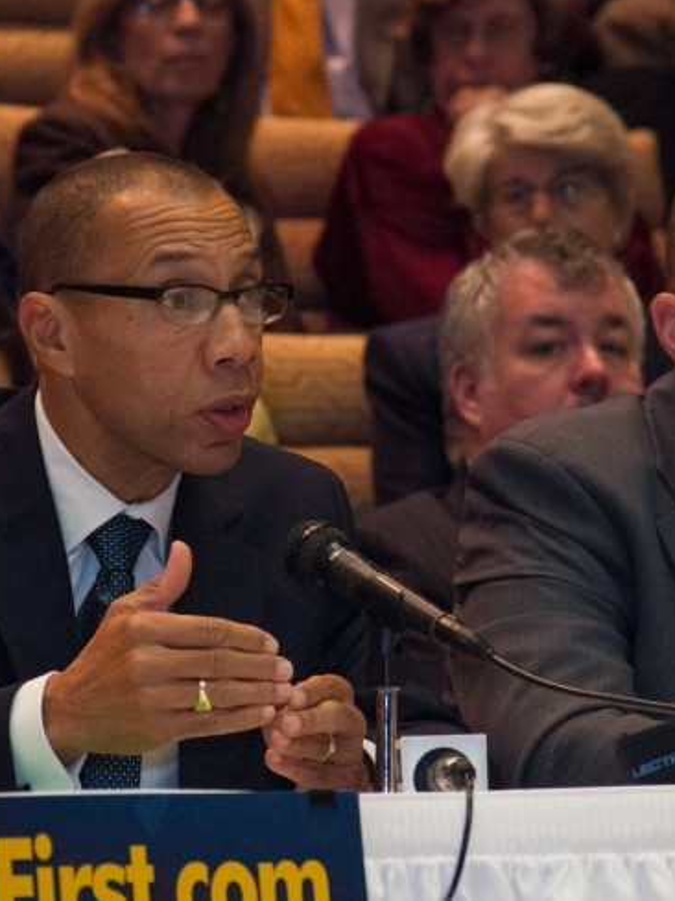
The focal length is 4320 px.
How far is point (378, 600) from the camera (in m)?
3.951
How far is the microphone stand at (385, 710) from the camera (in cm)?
400.0
